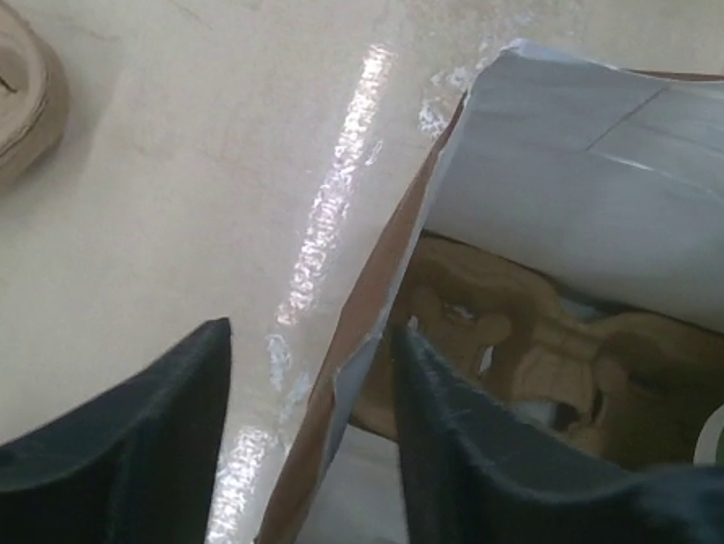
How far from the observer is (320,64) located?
377 millimetres

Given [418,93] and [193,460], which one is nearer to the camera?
[193,460]

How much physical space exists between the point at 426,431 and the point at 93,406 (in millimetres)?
50

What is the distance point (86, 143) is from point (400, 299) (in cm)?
20.9

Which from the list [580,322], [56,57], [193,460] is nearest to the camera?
[193,460]

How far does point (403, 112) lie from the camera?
377 millimetres

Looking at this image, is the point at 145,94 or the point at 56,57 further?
the point at 145,94

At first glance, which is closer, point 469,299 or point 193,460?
point 193,460

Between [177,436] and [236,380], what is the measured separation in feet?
0.885

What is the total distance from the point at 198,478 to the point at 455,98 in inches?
12.19

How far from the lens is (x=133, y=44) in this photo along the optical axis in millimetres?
375

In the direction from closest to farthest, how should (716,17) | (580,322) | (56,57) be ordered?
1. (56,57)
2. (580,322)
3. (716,17)

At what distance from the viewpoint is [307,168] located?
0.374 metres

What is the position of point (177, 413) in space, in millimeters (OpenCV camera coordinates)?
(-29, 22, 101)

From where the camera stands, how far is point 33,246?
0.367 m

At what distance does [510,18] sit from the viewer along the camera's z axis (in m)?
0.382

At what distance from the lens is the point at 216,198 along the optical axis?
0.371 metres

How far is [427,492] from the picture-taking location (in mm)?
98

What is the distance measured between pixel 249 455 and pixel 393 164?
18.7cm

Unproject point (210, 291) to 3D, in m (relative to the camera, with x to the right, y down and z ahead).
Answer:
(-0.089, 0.011, 0.368)

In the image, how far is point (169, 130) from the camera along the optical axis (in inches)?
14.67

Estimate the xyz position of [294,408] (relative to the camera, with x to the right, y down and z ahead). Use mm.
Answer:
(-39, 77, 366)
